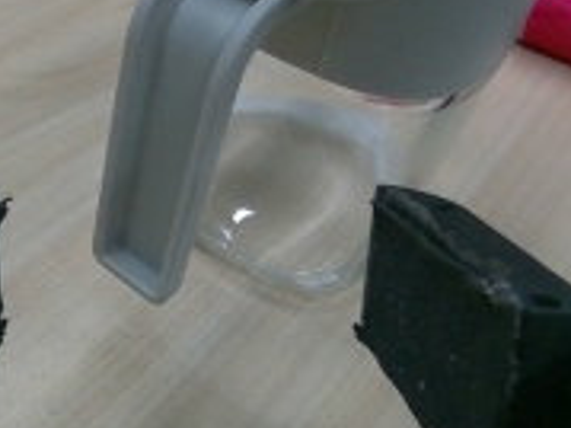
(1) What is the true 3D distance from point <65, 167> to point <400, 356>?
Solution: Around 5.2 inches.
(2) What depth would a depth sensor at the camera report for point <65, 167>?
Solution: Around 7.8 inches.
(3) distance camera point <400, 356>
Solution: Around 3.9 inches.
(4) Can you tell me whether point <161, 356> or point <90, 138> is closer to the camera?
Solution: Point <161, 356>.
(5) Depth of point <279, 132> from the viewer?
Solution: Around 9.2 inches.
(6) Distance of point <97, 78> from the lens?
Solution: Around 9.1 inches.
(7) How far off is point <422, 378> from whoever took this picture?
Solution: Around 3.7 inches.
